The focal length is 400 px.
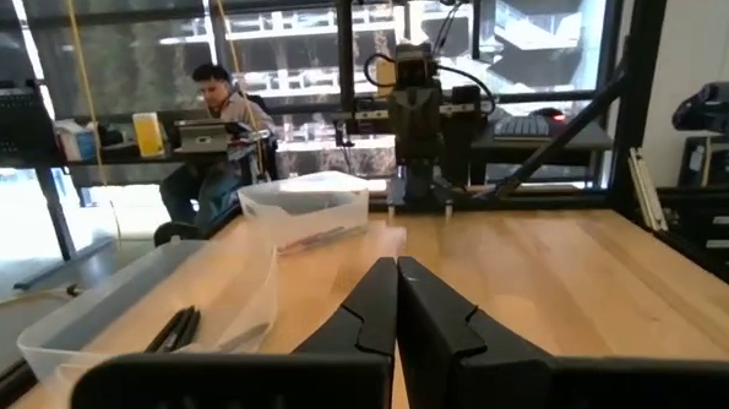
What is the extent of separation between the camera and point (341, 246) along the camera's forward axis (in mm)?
622

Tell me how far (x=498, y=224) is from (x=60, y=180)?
9.651 ft

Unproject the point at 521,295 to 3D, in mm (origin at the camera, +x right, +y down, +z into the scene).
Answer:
(183, 107, 465)

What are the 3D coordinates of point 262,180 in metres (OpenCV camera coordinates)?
(-0.664, -0.156, 2.576)

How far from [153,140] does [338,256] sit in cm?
180.5

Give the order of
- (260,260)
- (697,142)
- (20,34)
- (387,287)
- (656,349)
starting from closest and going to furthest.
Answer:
(387,287)
(656,349)
(260,260)
(697,142)
(20,34)

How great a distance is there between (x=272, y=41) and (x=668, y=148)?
3.07 metres

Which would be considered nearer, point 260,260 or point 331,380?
point 331,380

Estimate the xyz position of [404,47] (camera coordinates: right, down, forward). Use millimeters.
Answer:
(62, -244, 615)

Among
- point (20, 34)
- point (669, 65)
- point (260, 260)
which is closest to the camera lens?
point (260, 260)

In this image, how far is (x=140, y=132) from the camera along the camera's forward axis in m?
1.99

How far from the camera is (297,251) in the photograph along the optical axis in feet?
2.00

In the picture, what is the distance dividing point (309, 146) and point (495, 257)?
2.99 m

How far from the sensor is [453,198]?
0.75 metres

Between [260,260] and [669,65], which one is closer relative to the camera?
[260,260]

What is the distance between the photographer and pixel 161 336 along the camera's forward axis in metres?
0.40

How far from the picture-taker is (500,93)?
10.863 ft

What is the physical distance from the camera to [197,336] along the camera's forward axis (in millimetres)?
415

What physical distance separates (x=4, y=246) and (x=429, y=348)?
3.87 meters

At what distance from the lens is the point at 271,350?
38.9cm

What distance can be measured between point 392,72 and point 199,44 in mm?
3142

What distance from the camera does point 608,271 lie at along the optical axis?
509 mm

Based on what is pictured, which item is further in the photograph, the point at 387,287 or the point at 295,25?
the point at 295,25
